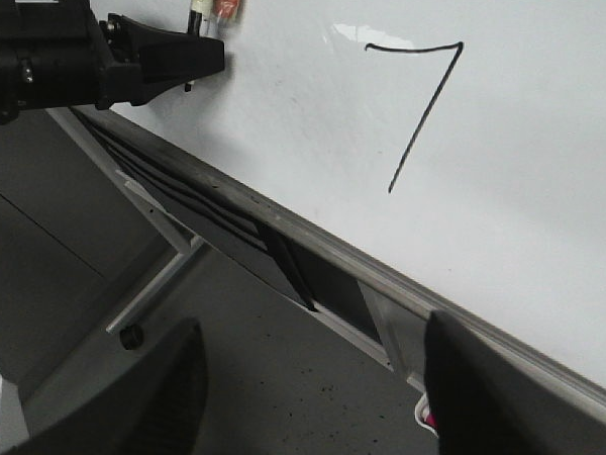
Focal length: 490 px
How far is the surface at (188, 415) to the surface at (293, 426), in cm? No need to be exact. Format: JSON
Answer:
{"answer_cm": 114}
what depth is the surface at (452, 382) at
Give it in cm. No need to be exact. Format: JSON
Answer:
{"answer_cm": 9}
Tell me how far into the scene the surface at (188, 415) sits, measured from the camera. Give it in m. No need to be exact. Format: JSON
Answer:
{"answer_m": 0.10}
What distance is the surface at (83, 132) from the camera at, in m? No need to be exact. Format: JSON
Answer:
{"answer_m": 1.02}
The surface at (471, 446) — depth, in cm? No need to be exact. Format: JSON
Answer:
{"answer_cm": 9}
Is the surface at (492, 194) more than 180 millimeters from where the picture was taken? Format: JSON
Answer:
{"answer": true}
